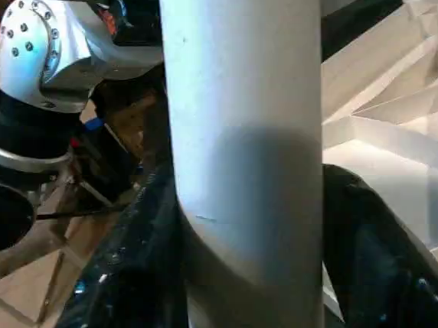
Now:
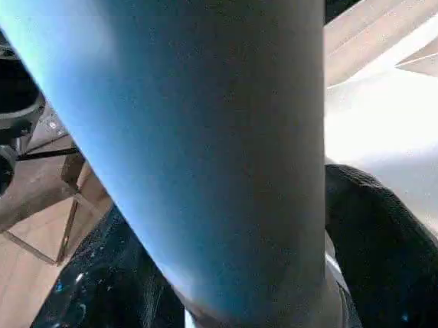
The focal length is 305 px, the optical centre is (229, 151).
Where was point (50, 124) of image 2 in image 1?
hidden
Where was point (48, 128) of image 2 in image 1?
hidden
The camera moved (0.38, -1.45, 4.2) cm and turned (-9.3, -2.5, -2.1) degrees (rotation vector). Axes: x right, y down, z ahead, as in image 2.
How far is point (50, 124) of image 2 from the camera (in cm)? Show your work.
Same point in image 1: hidden, so can't triangulate
Depth ≈ 107.1 cm
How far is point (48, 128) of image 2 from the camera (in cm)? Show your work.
Same point in image 1: hidden, so can't triangulate
Depth ≈ 108.0 cm
